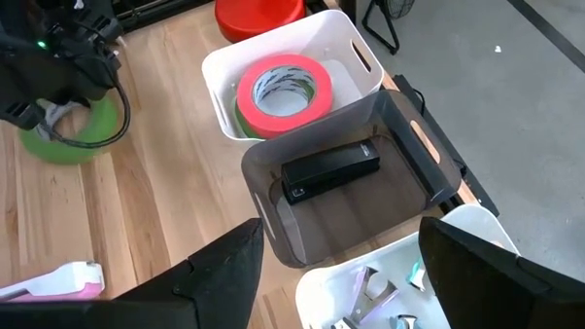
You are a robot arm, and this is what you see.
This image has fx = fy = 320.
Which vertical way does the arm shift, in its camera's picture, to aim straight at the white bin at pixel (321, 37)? Up
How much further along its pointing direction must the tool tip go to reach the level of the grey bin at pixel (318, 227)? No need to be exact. 236 mm
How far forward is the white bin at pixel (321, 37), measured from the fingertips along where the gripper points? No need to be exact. 377 mm
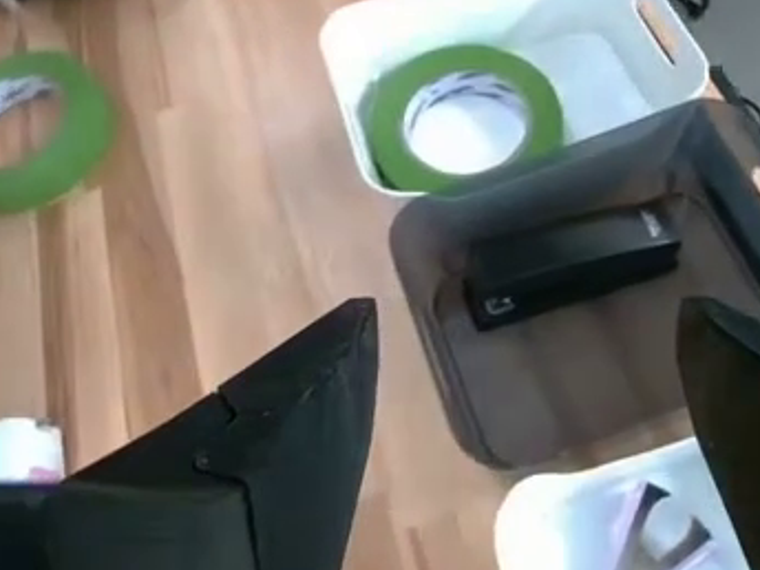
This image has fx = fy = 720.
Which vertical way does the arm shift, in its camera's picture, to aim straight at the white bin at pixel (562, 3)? Up
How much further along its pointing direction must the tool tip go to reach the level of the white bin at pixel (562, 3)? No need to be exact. 404 mm
